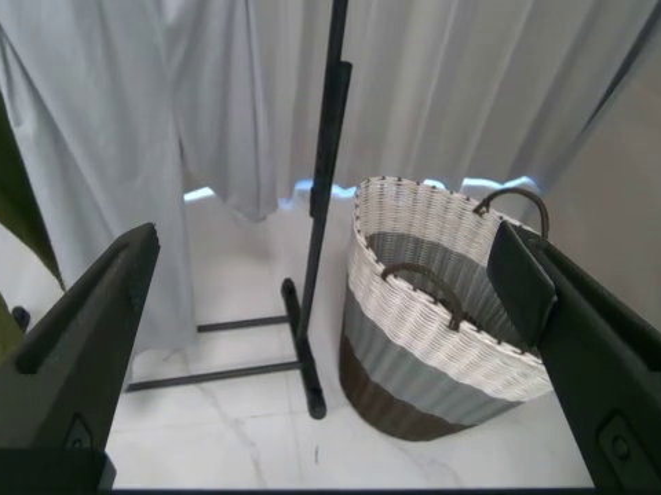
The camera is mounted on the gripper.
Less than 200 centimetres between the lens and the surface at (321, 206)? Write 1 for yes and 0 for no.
1
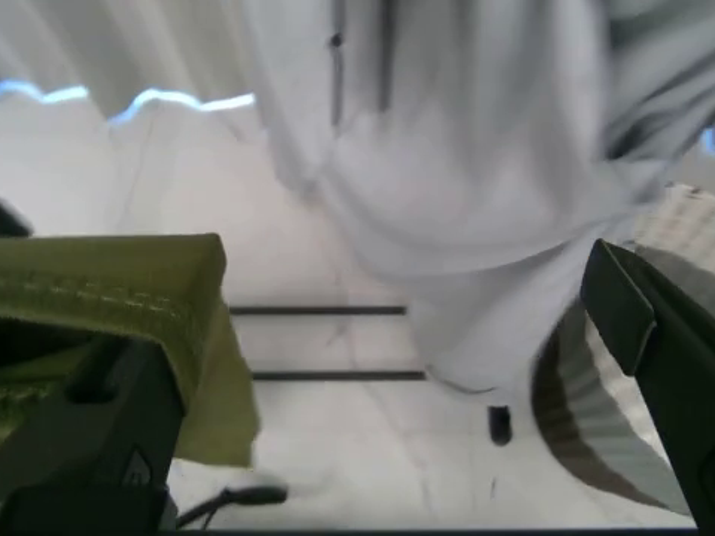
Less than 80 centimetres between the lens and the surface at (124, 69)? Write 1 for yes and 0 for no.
0
